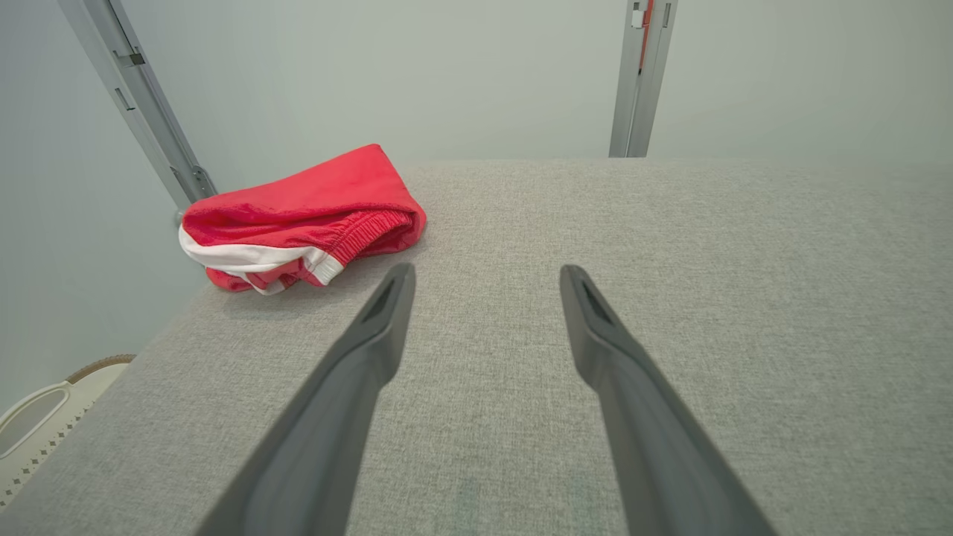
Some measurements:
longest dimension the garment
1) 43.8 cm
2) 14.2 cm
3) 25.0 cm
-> 2
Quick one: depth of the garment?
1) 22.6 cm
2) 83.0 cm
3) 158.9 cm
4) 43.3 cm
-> 1
